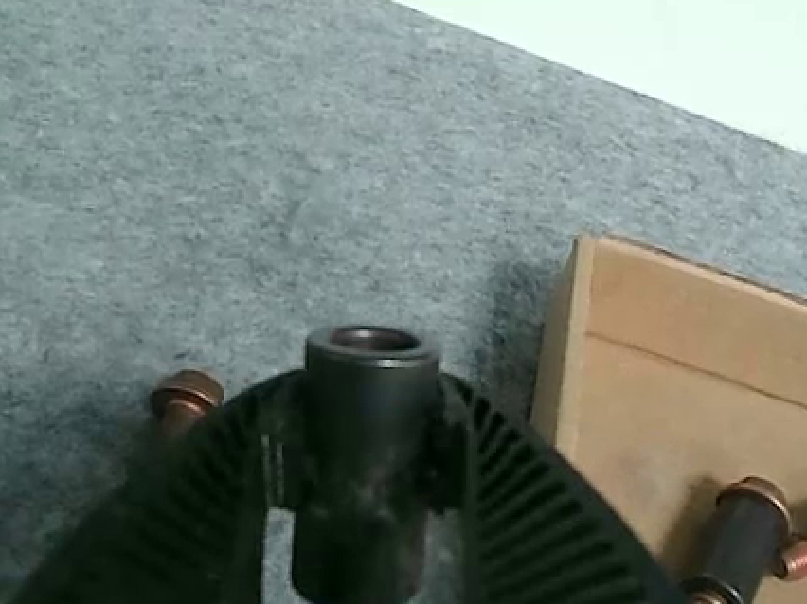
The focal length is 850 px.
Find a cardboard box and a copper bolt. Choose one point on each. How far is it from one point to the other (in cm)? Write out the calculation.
Cardboard box: pixel (690, 379), depth ≈ 29.3 cm
Copper bolt: pixel (186, 394), depth ≈ 22.5 cm
Offset in the image plane ≈ 15.5 cm
Depth offset = 29.3 − 22.5 = 6.8 cm
Total distance = √(offset in the image plane² + depth offset²) = √(15.5² + 6.8²) = 16.9 cm
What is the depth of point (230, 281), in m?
0.28
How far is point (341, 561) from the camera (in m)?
0.12
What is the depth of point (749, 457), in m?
0.27
